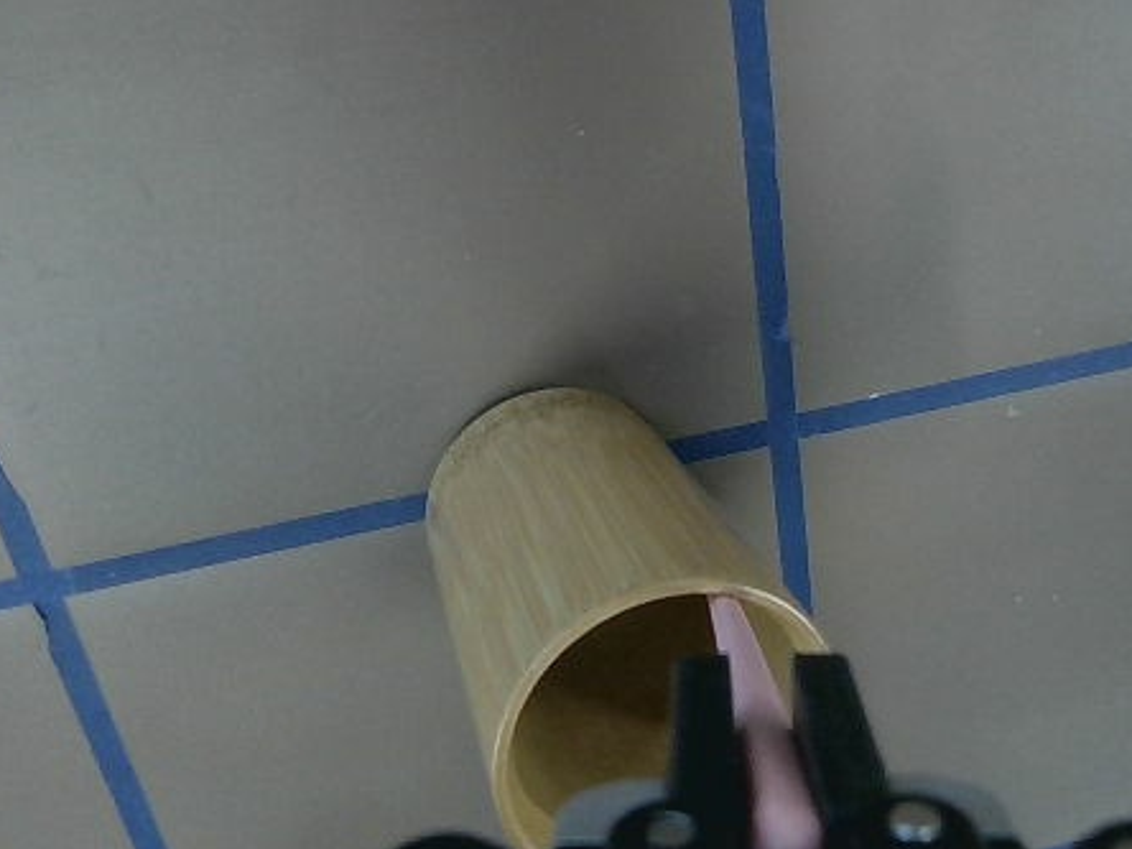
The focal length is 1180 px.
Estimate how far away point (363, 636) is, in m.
0.395
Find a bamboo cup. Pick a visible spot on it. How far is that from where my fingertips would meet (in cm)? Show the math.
Where the fingertips would meet: at (759, 736), depth ≈ 16.0 cm
Bamboo cup: at (582, 549), depth ≈ 25.8 cm
Forward = object depth − fingertip depth = 25.8 − 16.0 = 9.8 cm
Right of the fingertips ≈ -3.2 cm
Down from the fingertips ≈ -0.4 cm
Distance = √(forward² + right² + down²) = √(9.8² + (-3.2)² + (-0.4)²) = 10.3 cm
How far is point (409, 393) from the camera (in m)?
0.363
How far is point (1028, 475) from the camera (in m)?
0.421
